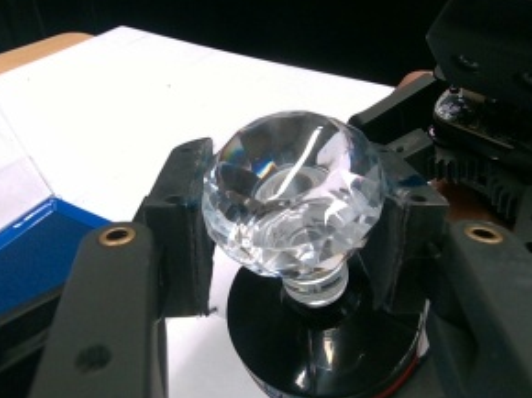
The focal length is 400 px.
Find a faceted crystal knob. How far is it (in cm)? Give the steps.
Location: (294, 180)
Edge pixels: (255, 271), (331, 120)
Apparent size = sqrt((331 - 255)^2 + (271 - 120)^2) = 169 px
Physical size: about 3.8 cm
Depth = focal length * physical size / apparent size = 400 * 3.8 / 169 = 9.0 cm
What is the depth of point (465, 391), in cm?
6.5
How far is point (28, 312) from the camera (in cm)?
7.0
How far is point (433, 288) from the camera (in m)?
0.08
